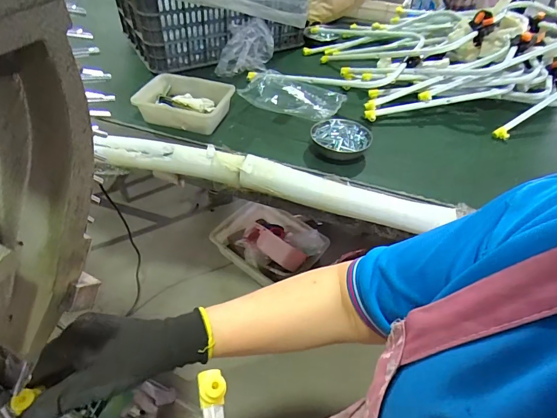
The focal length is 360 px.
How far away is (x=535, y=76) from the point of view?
1.027 meters

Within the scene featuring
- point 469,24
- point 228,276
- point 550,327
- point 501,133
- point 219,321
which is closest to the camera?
point 550,327

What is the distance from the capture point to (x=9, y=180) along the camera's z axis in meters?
0.208

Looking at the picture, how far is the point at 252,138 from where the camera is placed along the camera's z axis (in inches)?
37.15

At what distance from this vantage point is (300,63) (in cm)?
130.5

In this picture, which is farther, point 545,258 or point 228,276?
point 228,276

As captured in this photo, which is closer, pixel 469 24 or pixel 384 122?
pixel 384 122

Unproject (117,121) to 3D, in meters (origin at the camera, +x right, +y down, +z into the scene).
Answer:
(-0.427, -0.233, 0.954)

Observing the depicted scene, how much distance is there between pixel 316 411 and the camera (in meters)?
1.251

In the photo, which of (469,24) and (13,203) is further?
(469,24)

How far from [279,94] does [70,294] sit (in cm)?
86.4

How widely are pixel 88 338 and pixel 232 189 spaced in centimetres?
64.1

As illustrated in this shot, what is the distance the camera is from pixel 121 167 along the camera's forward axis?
0.929 meters

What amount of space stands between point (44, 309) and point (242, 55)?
1133 millimetres

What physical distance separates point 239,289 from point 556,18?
4.891 ft

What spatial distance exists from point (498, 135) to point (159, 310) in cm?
139.6

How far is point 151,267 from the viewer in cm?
170.0

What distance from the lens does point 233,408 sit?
3.975 ft

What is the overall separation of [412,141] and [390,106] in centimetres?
12.1

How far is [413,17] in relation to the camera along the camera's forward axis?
1276mm

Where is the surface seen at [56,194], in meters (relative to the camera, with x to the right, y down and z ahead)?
(-0.133, -0.009, 0.215)

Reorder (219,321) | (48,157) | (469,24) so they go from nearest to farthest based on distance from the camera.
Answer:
1. (48,157)
2. (219,321)
3. (469,24)

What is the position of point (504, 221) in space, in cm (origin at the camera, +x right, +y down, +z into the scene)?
(15.1, 0.9, 24.0)
